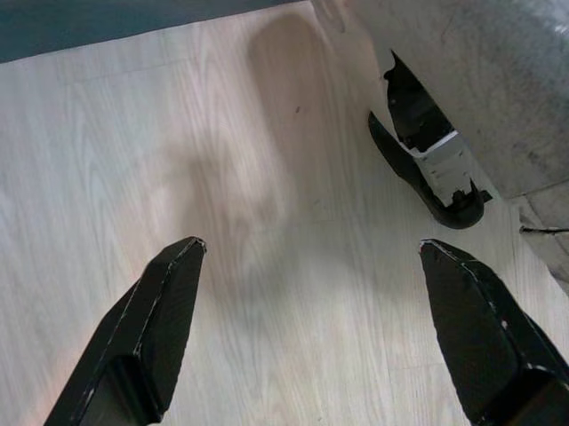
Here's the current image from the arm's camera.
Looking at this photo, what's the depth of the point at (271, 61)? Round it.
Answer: The point at (271, 61) sits 44 centimetres from the camera.
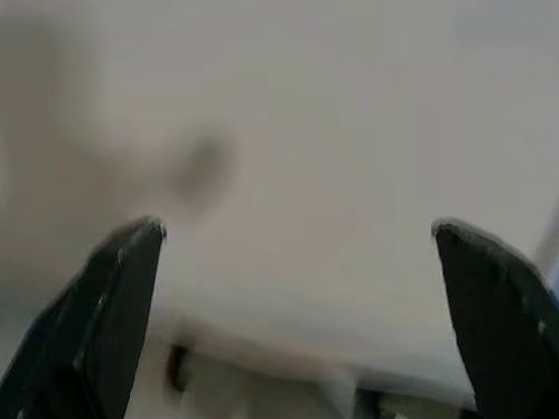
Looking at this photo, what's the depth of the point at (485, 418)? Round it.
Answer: The point at (485, 418) sits 9 centimetres from the camera.
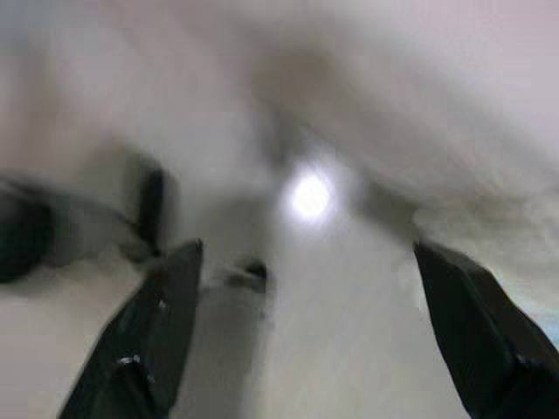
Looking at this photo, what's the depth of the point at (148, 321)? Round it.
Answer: The point at (148, 321) sits 7 centimetres from the camera.
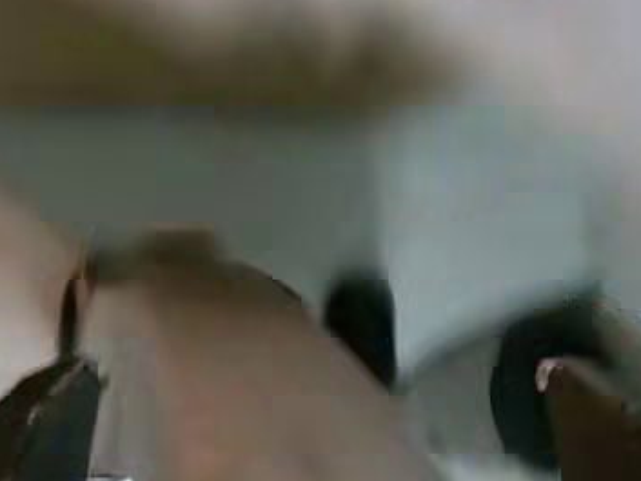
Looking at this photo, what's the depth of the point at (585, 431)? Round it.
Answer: The point at (585, 431) sits 10 centimetres from the camera.
